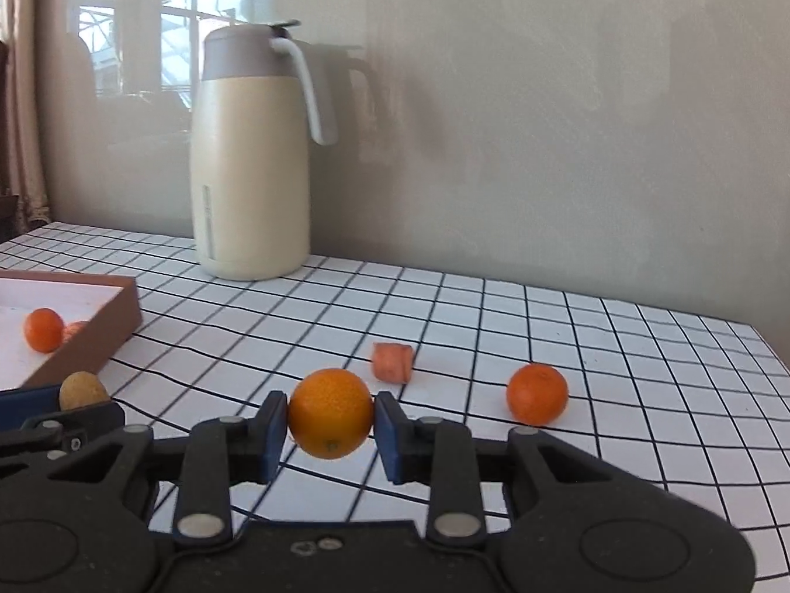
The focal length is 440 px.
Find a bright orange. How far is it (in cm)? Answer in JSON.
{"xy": [329, 417], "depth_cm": 13.4}
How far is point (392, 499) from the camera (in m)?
0.22
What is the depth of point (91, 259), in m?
0.54
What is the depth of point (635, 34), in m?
0.33
